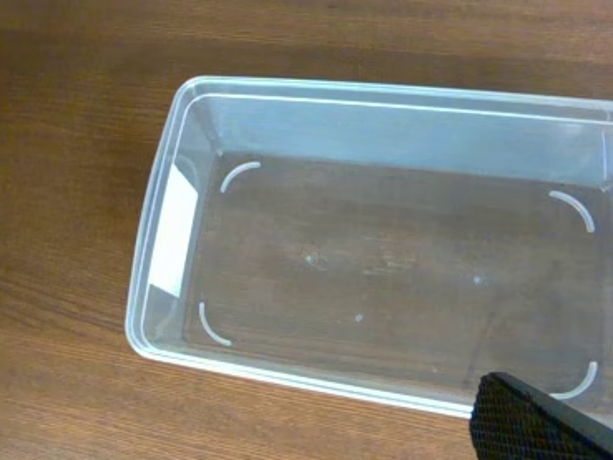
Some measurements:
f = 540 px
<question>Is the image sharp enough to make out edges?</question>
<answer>Yes, it's a bit soft and low-res, but the main edges are still clear.</answer>
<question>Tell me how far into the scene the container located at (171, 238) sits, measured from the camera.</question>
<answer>14.3 inches.</answer>
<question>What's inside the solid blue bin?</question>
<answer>The bin is clear plastic rather than solid blue, and it looks empty.</answer>
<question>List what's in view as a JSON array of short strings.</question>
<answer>["clear plastic container", "white label", "brown wood-grain surface", "black ridged gripper part"]</answer>
